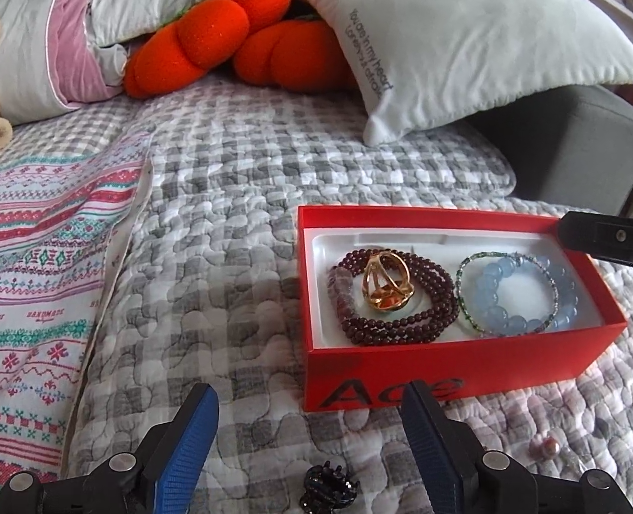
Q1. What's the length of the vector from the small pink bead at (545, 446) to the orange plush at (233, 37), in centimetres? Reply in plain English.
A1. Straight-line distance, the small pink bead at (545, 446) to the orange plush at (233, 37): 66 cm.

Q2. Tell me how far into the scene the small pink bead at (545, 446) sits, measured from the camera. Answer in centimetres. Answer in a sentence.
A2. The estimated depth of the small pink bead at (545, 446) from the camera is 15 cm.

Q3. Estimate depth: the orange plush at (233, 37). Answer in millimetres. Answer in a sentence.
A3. The orange plush at (233, 37) appears at a camera distance of 531 mm.

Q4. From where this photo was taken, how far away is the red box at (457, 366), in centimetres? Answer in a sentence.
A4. The red box at (457, 366) lies at roughly 15 cm from the camera.

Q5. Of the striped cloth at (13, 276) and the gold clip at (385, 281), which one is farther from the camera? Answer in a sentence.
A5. Depth comparison of the gold clip at (385, 281) and the striped cloth at (13, 276): the farther is the striped cloth.

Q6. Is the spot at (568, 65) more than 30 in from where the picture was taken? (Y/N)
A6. N.

